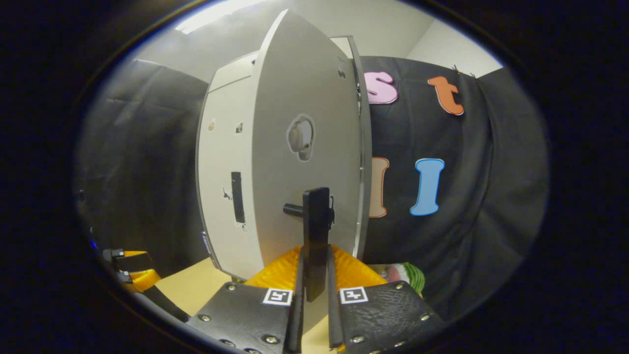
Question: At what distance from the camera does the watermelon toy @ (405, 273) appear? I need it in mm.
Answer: 499 millimeters

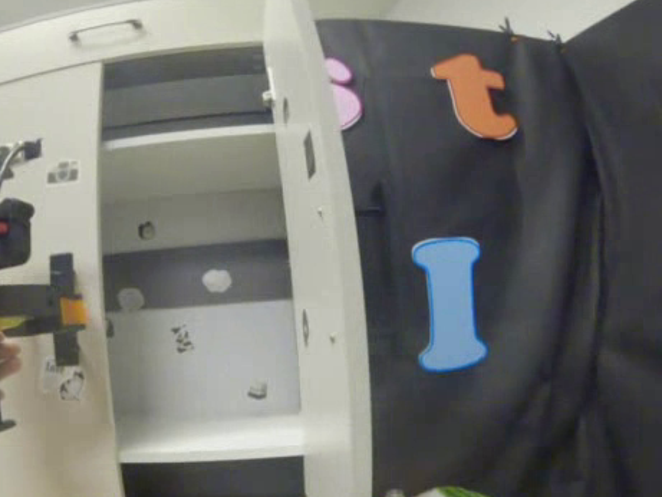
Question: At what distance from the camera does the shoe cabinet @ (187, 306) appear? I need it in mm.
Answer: 822 millimeters

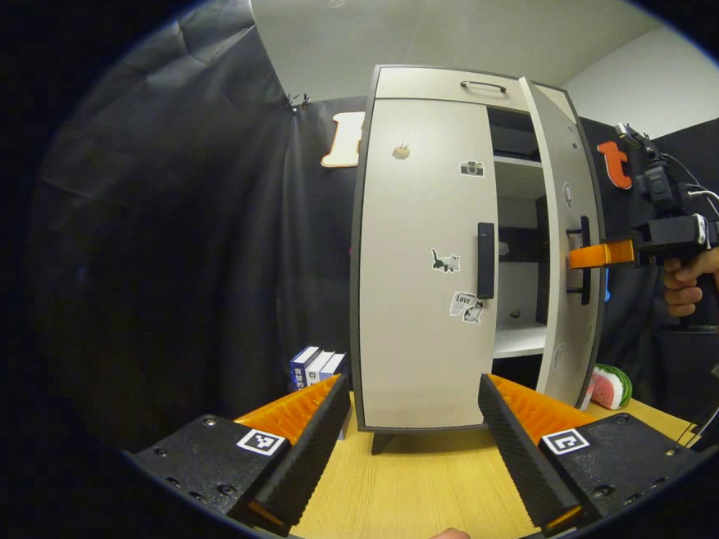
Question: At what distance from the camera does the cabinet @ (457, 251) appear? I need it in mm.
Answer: 418 millimeters

